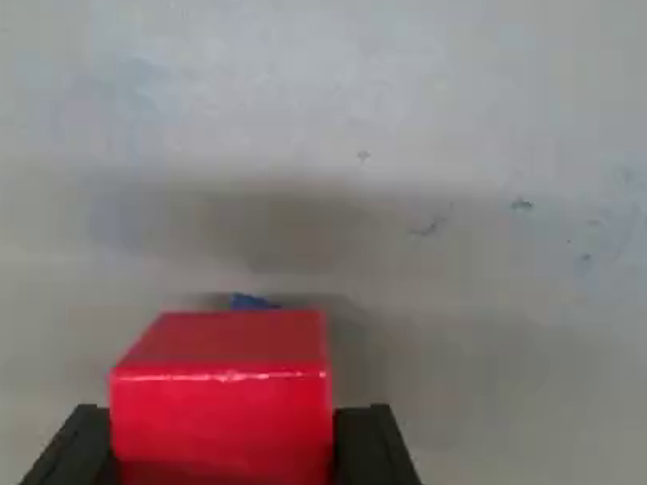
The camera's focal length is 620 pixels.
pixel of the red cube ... [223, 406]
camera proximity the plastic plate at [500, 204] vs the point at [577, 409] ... Not found
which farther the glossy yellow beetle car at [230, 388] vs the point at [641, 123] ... Not in the image
